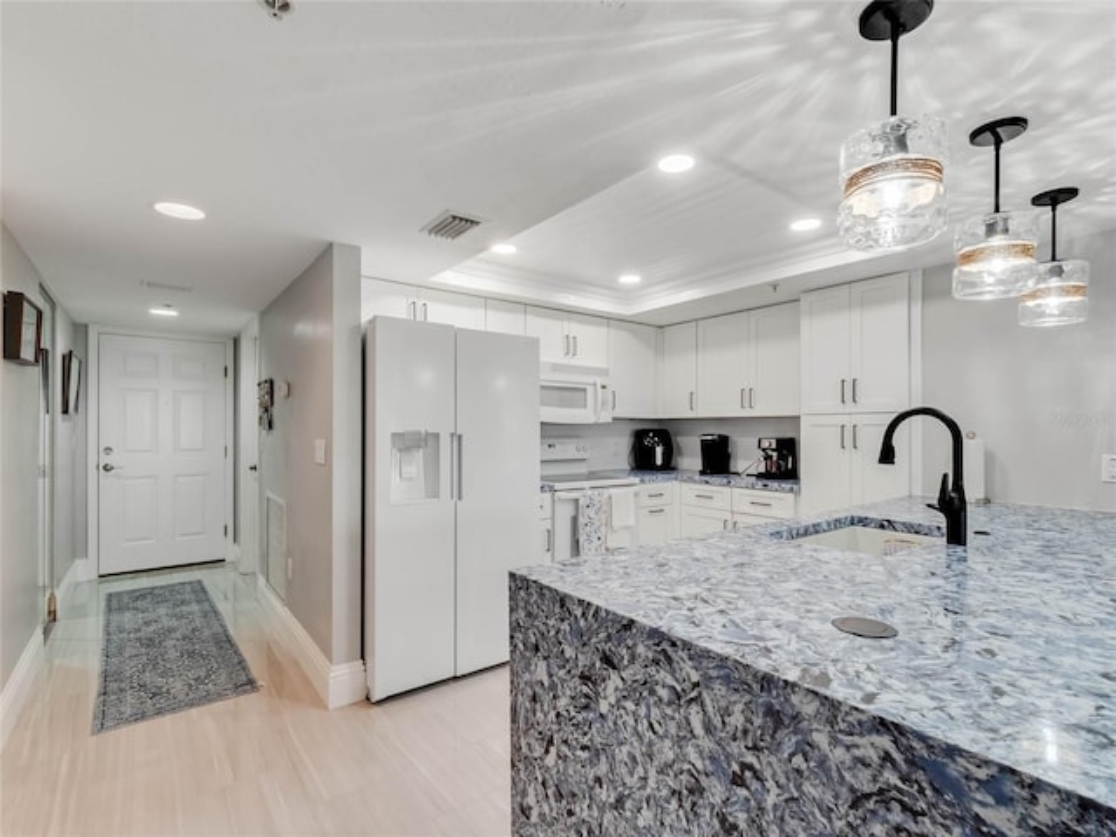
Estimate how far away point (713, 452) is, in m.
4.703
